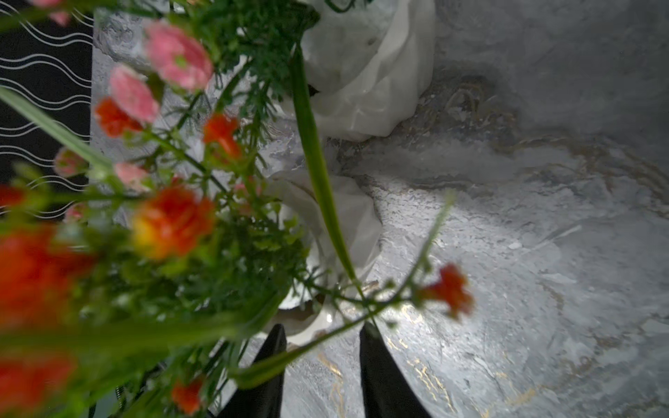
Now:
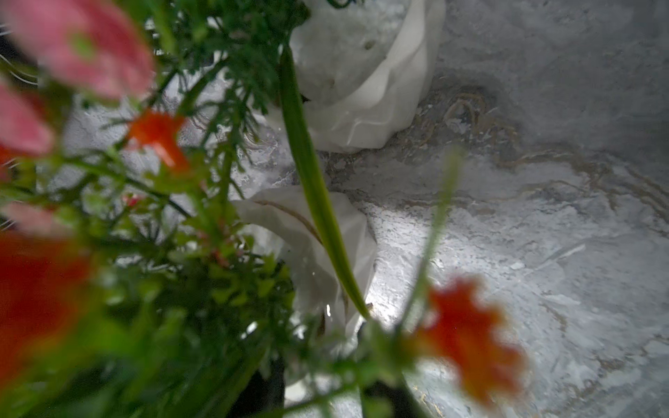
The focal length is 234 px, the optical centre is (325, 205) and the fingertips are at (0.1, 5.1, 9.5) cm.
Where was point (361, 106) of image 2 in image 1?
[357, 94]
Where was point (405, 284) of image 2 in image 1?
[408, 262]
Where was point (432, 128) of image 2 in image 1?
[434, 116]
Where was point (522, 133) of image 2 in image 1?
[520, 119]
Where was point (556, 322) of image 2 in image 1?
[553, 300]
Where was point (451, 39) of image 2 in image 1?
[452, 33]
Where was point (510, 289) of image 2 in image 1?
[508, 268]
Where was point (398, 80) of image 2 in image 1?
[390, 71]
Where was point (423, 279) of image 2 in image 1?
[424, 257]
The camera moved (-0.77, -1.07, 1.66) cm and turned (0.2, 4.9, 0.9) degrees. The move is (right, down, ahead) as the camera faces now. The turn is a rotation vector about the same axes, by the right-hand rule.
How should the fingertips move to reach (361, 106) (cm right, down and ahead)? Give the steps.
Match in image 1: (357, 94)
Lens distortion: small
Without the rotation = (357, 94) rotated by (-0.2, -4.9, -0.9) degrees = (335, 96)
Disparity in x = 335 − 361 = -26 px
Pixels from centre = 335 − 325 = 10 px
Depth = (focal length × move right − pixels from centre × move ahead) / disparity = (234 × (-0.77) − 10 × 1.66) / (-26) = (-180.18 − 16.6) / (-26) = -196.78 / (-26) = 7.6 cm
Right of the camera ≈ 1.2 cm
Down from the camera ≈ -3.0 cm
From the fingertips = (right, down, depth) − fingertips = (1.2, -3.0, 7.6) − (0.1, 5.1, 9.5) = (1.1, -8.1, -1.9) cm
If I closed now, would that point be between the fingertips? no
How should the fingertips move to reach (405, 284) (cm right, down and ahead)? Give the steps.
Match in image 1: (408, 262)
Lens distortion: small, but non-square pixels can throw off triangulation
Depth by eye ≈ 15.6 cm
Right of the camera ≈ 5.4 cm
Down from the camera ≈ 4.9 cm
From the fingertips = (right, down, depth) − fingertips = (5.4, 4.9, 15.6) − (0.1, 5.1, 9.5) = (5.3, -0.2, 6.1) cm
If I closed now, would that point be between the fingertips? no
